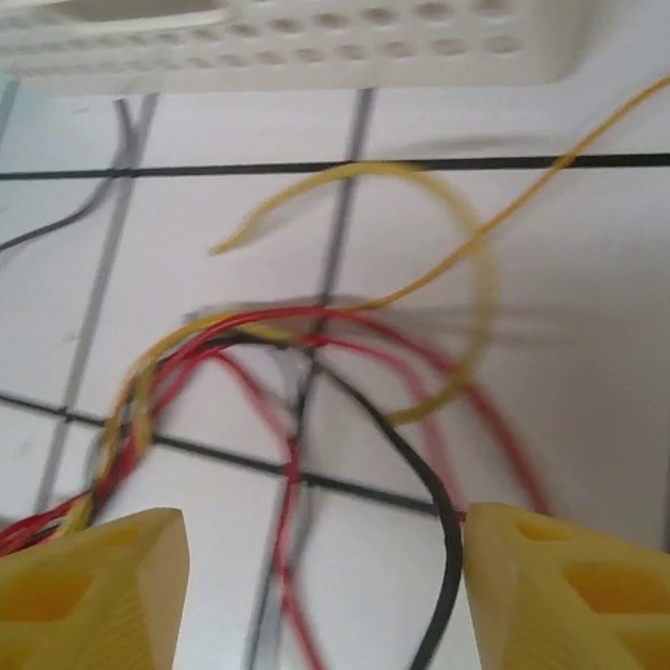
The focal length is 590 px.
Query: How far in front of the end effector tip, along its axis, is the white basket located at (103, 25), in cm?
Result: Estimated 14.3 cm.
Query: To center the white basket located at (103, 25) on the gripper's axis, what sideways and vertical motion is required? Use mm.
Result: Move 71 mm to the left and 74 mm up.
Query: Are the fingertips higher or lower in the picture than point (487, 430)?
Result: The fingertips are lower in the picture.
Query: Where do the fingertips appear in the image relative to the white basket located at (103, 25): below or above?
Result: In the image, the fingertips are below the white basket located at (103, 25).
